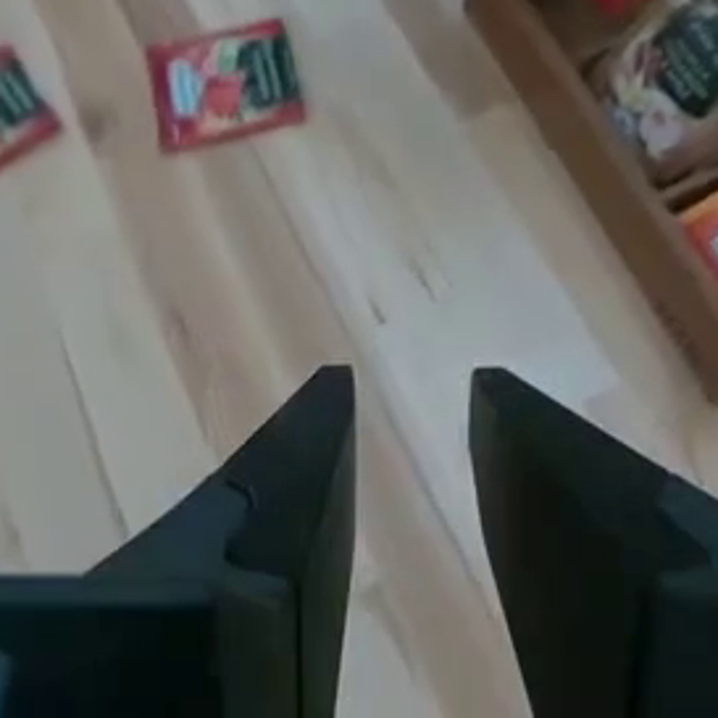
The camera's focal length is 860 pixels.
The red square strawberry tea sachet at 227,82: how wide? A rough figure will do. 7 cm
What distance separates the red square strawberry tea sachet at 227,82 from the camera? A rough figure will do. 45 cm
